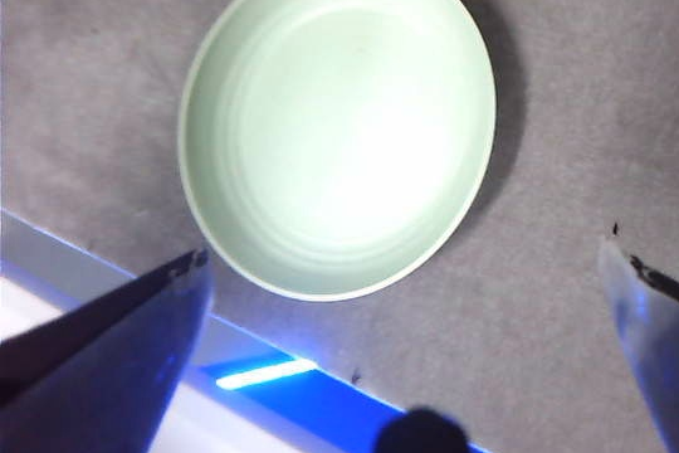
how far left-right is the plate at (336, 117) relative to the hand
Give it in inches. Answer: Left by 1.7 in.
After going 12 in forward, am I still short of the plate at (336, 117)? Answer: No.
